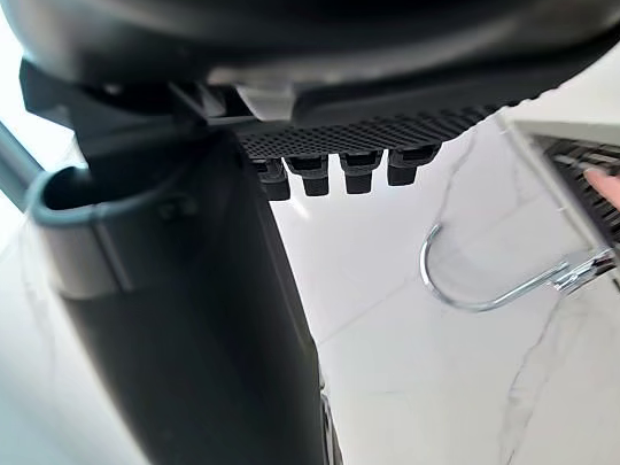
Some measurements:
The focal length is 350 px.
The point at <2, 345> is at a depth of 88.1cm.
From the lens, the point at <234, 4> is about 4.6cm away.
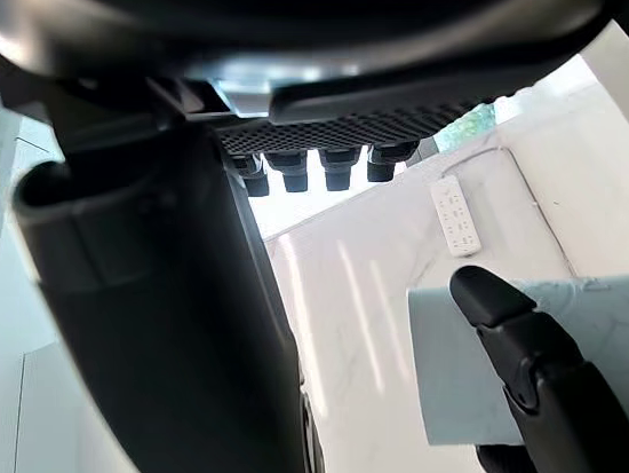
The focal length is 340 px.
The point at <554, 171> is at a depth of 56.6cm.
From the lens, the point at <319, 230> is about 108.9cm away.
